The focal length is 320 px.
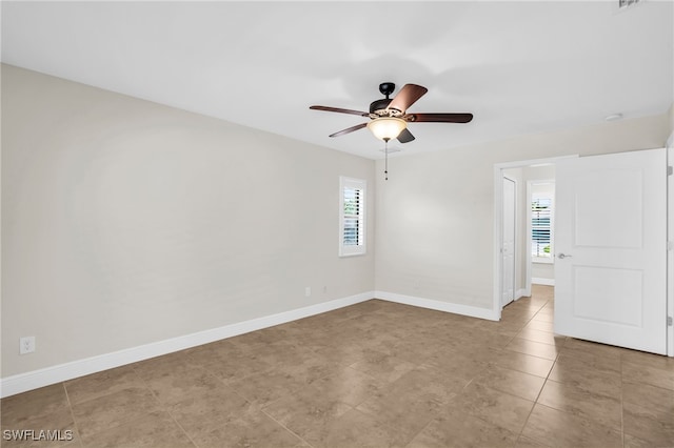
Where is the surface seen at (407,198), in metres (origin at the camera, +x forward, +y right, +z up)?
(5.58, 1.22, 0.45)

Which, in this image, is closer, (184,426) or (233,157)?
(184,426)

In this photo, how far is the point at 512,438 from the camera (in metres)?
2.02

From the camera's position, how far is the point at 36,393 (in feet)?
8.33

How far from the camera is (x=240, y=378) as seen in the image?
283cm

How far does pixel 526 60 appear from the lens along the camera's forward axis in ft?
7.94

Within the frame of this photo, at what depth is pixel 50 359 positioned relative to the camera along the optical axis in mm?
2693

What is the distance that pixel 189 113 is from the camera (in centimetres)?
354

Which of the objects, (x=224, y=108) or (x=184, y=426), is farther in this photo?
(x=224, y=108)

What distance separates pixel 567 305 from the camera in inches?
153

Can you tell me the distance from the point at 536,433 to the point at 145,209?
3723 millimetres

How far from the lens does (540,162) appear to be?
425cm

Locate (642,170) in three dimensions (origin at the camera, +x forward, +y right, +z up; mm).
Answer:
(3461, 3309, 575)

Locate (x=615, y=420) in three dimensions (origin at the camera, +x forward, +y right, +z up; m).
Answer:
(2.21, 1.93, -1.36)

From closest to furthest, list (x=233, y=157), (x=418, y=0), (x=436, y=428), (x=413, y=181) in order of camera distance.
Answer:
1. (x=418, y=0)
2. (x=436, y=428)
3. (x=233, y=157)
4. (x=413, y=181)

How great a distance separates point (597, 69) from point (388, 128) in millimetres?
1699

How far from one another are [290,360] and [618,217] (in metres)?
3.92

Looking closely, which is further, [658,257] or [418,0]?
[658,257]

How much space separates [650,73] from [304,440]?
3810mm

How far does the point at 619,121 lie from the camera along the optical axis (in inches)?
146

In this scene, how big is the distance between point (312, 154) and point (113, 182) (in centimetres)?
264

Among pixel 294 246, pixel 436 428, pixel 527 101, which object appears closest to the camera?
pixel 436 428

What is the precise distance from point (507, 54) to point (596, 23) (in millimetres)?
509
